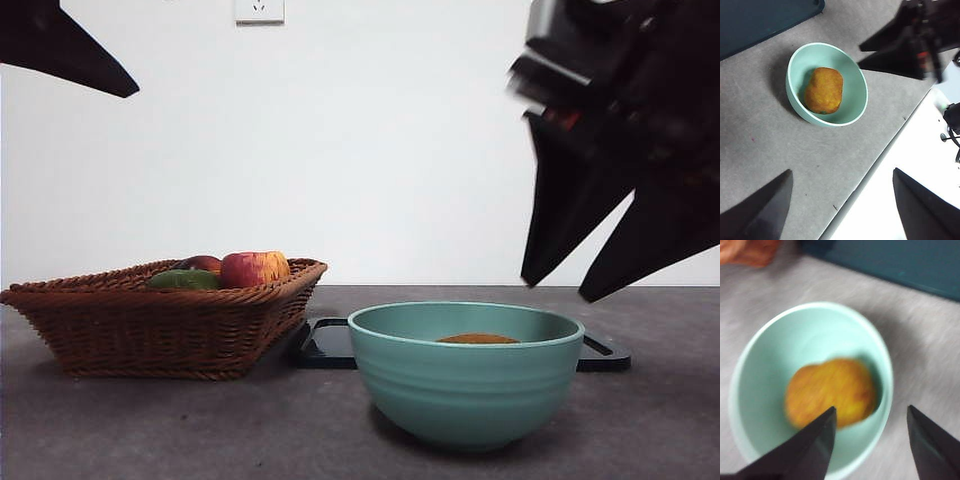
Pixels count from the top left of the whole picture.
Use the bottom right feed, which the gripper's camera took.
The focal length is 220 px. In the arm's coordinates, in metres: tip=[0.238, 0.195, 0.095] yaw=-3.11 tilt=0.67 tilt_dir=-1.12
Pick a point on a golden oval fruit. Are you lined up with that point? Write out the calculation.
Golden oval fruit: pixel (828, 392)
Going straight down, the gripper lands at: (883, 413)
Gap right in the image ≈ -0.041 m
Gap up in the image ≈ 0.014 m
Image right, in the arm's axes = (cos(yaw), sin(yaw)) = (cos(-3.11), sin(-3.11)) = (-1.000, -0.032)
Image up, in the arm's axes = (-sin(yaw), cos(yaw)) = (0.032, -1.000)
Move = gap right · image right + gap up · image up = -0.041 · (-1.000, -0.032) + 0.014 · (0.032, -1.000) = (0.041, -0.013) m
New position = tip + move = (0.238, 0.195) + (0.041, -0.013) = (0.279, 0.182) m
Distance to move = √(0.041² + (-0.013)²) = 0.043 m
Lined up (within 0.02 m)? 0.043 ≥ 0.02, so no
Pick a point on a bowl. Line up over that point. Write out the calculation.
Bowl: pixel (771, 355)
Going straight down, the gripper lands at: (883, 413)
Gap right in the image ≈ -0.097 m
Gap up in the image ≈ 0.046 m
Image right, in the arm's axes = (cos(yaw), sin(yaw)) = (cos(-3.11), sin(-3.11)) = (-1.000, -0.032)
Image up, in the arm's axes = (-sin(yaw), cos(yaw)) = (0.032, -1.000)
Move = gap right · image right + gap up · image up = -0.097 · (-1.000, -0.032) + 0.046 · (0.032, -1.000) = (0.098, -0.043) m
New position = tip + move = (0.238, 0.195) + (0.098, -0.043) = (0.336, 0.152) m
Distance to move = √(0.098² + (-0.043)²) = 0.107 m
Lined up to begin with (within 0.02 m)? 0.107 ≥ 0.02, so no
